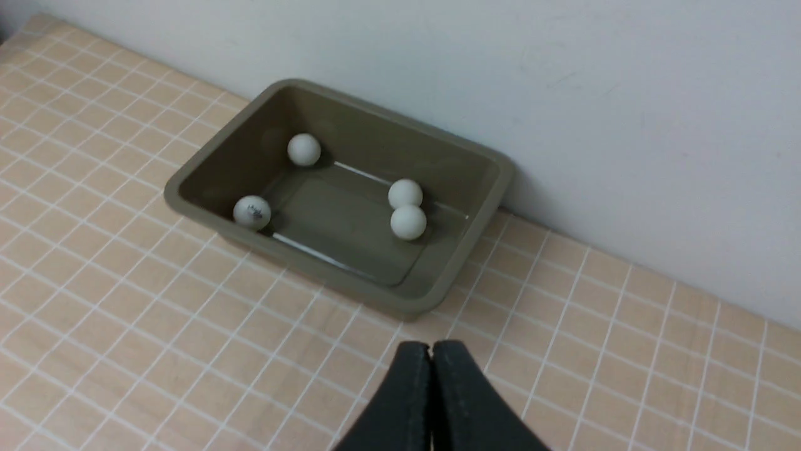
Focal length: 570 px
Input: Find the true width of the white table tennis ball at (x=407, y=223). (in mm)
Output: about 39 mm
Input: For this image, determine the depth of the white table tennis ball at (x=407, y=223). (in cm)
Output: about 62 cm
